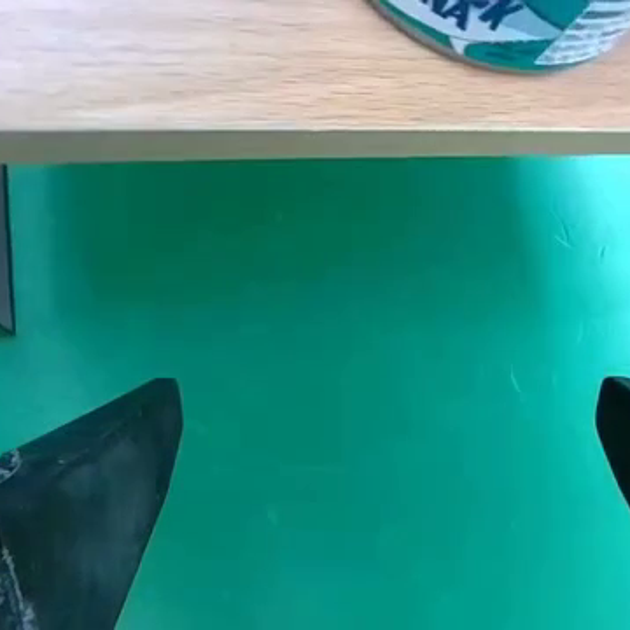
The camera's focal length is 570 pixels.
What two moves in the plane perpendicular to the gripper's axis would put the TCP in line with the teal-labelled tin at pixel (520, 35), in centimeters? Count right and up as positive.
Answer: [2.1, 6.8]
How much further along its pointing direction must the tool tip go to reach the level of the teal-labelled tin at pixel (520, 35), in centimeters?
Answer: 2.3
